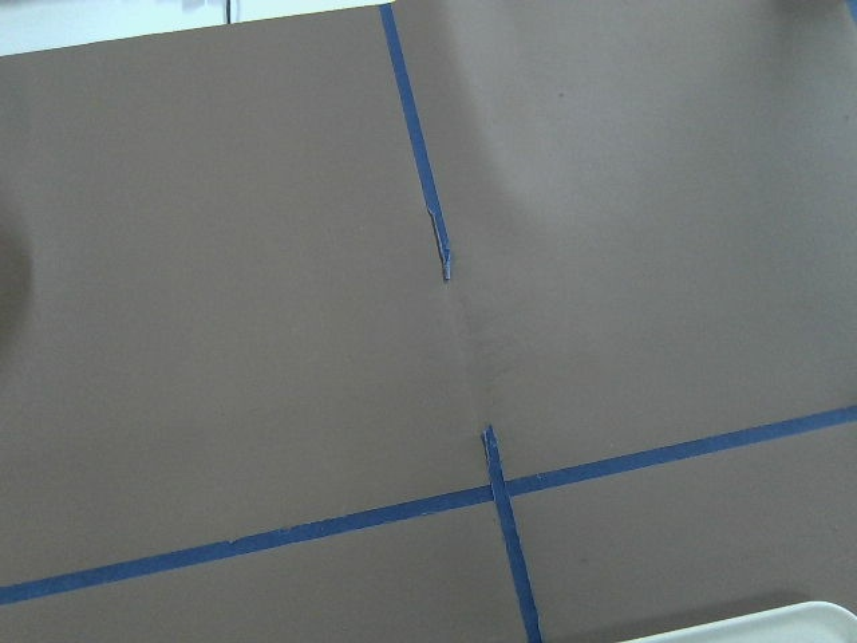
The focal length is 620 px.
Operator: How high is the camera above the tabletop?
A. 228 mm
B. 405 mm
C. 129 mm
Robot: B
